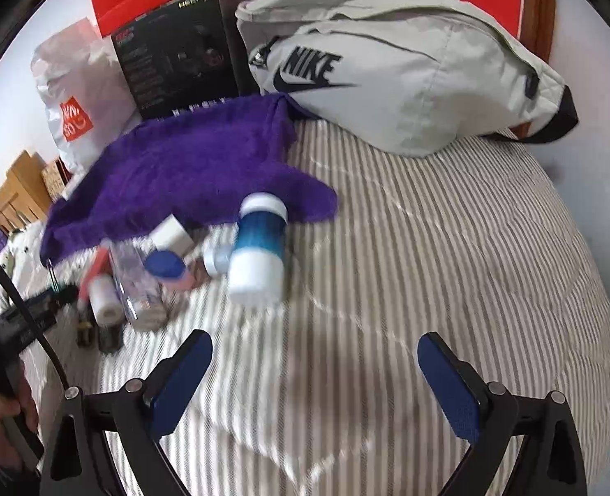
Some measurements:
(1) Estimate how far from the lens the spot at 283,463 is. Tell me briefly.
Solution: The spot at 283,463 sits about 10.7 centimetres away.
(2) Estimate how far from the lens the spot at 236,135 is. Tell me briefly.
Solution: The spot at 236,135 sits about 29.9 centimetres away.
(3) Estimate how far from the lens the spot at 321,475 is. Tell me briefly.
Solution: The spot at 321,475 sits about 10.1 centimetres away.
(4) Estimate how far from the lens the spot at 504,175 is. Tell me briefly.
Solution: The spot at 504,175 sits about 22.9 centimetres away.
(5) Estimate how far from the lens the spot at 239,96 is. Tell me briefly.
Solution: The spot at 239,96 sits about 36.5 centimetres away.
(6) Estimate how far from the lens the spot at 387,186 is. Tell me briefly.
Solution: The spot at 387,186 sits about 22.6 centimetres away.
